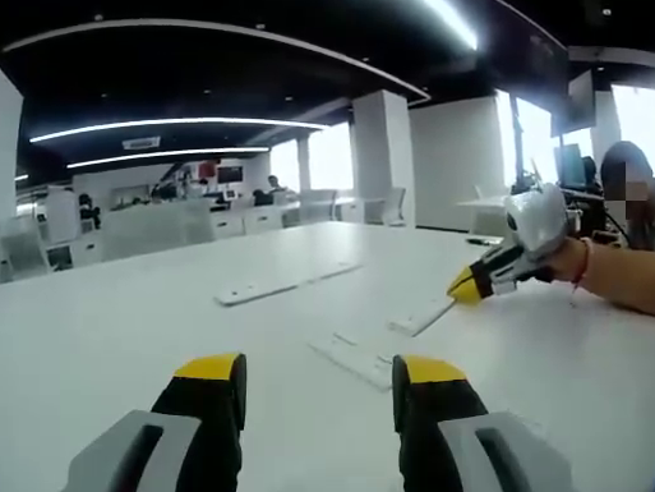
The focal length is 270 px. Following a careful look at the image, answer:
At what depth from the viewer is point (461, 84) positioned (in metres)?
4.03

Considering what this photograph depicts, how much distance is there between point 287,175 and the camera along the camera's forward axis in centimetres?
620.0

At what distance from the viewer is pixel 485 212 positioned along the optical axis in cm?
257.7

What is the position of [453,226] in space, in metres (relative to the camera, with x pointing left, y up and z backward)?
(-2.478, 0.373, -4.911)

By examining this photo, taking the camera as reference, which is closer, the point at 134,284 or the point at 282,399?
the point at 282,399

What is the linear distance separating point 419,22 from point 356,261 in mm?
3550

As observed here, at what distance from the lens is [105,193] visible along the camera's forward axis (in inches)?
176.52

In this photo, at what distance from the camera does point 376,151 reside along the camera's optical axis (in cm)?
485.5

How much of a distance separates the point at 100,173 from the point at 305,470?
686.0cm

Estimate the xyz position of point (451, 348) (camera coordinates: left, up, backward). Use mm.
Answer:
(-132, -107, -252)

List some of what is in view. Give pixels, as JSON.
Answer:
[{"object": "big white table", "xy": [87, 329]}, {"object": "bright windows", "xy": [651, 110]}]

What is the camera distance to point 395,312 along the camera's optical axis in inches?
13.73

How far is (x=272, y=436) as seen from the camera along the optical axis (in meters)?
0.16

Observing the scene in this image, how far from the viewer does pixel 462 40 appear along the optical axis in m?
2.64

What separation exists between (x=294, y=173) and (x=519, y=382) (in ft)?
20.96

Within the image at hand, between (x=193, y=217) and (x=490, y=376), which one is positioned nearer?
(x=490, y=376)

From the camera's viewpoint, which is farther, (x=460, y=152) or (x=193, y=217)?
(x=460, y=152)

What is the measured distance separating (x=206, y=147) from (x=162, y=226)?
5.30m
